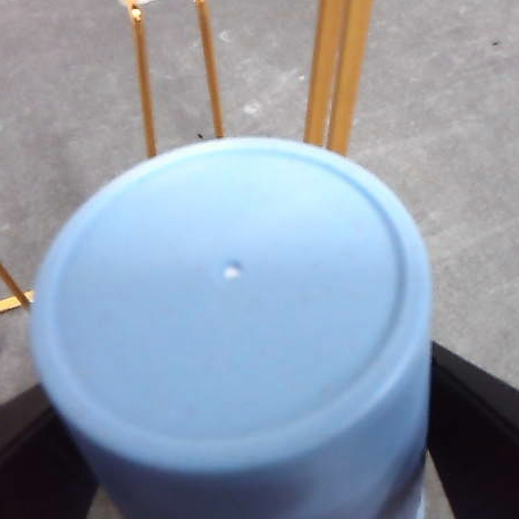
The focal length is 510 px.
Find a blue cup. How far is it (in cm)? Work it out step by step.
Pixel: (232, 311)
Edges: (31, 328), (427, 328)
Size in pixels = 427 - 31 = 396 px
Actual size: about 5.7 cm
Distance from the camera = focal length * actual size / size in pixels = 510 * 5.7 / 396 = 7.3 cm
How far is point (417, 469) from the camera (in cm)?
9.5
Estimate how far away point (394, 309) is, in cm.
7.5
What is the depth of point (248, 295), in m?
0.076
